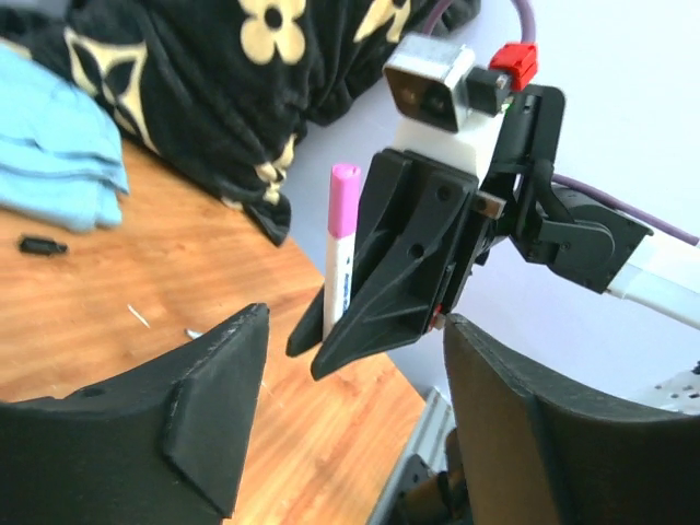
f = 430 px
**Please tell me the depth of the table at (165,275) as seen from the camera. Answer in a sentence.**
The table at (165,275) sits 18.2 inches from the camera.

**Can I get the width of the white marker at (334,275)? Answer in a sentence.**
The estimated width of the white marker at (334,275) is 0.5 inches.

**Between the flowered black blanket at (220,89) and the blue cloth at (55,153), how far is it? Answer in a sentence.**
A string stretched from the blue cloth at (55,153) to the flowered black blanket at (220,89) would measure 8.2 inches.

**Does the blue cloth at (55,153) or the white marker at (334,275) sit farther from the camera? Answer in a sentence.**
Depth comparison of the blue cloth at (55,153) and the white marker at (334,275): the farther is the blue cloth.

